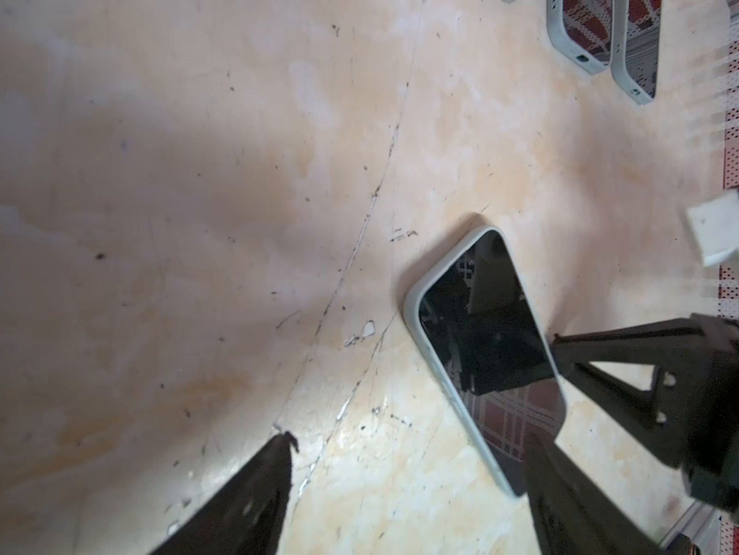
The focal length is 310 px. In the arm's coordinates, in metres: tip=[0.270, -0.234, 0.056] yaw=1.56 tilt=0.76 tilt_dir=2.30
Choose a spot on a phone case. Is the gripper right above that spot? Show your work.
Phone case: at (416, 293)
Where the gripper would land: (341, 404)
Error right in the image ≈ 0.035 m
Error up in the image ≈ 0.043 m
Image right, in the arm's axes = (cos(yaw), sin(yaw)) = (cos(1.56), sin(1.56)) = (0.011, 1.000)
Image up, in the arm's axes = (-sin(yaw), cos(yaw)) = (-1.000, 0.011)
Move = error right × image right + error up × image up = 0.035 × (0.011, 1.000) + 0.043 × (-1.000, 0.011) = (-0.043, 0.035) m
New position = tip + move = (0.270, -0.234) + (-0.043, 0.035) = (0.227, -0.199) m
Distance to move = √((-0.043)² + 0.035²) = 0.055 m
Lined up (within 0.02 m)? 0.055 ≥ 0.02, so no
